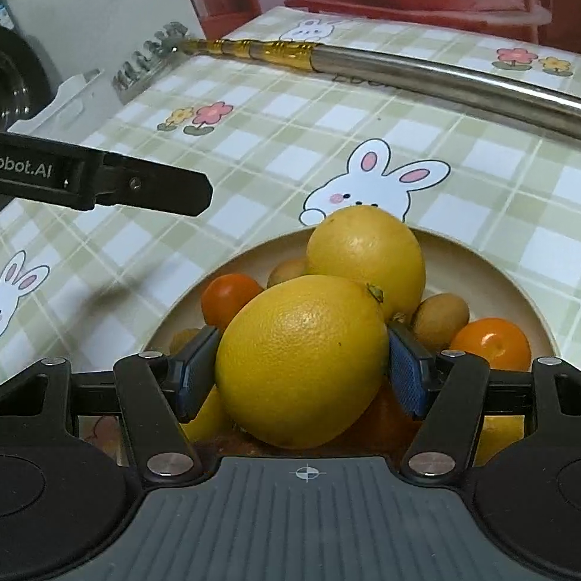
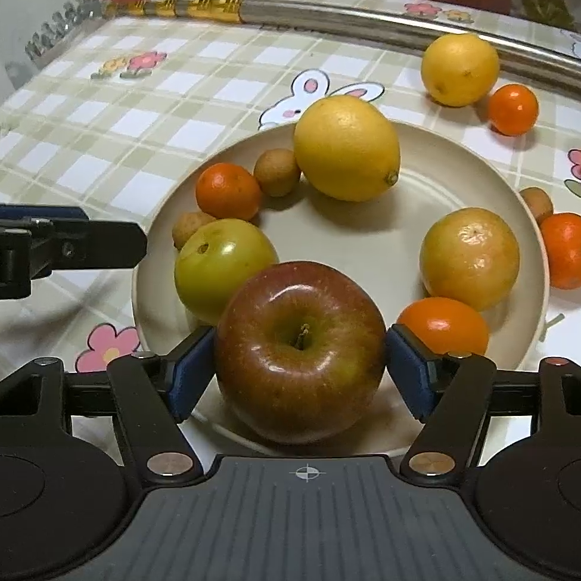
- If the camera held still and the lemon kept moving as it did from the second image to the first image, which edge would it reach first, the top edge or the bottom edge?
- The bottom edge
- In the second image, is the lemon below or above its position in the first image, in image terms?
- Above
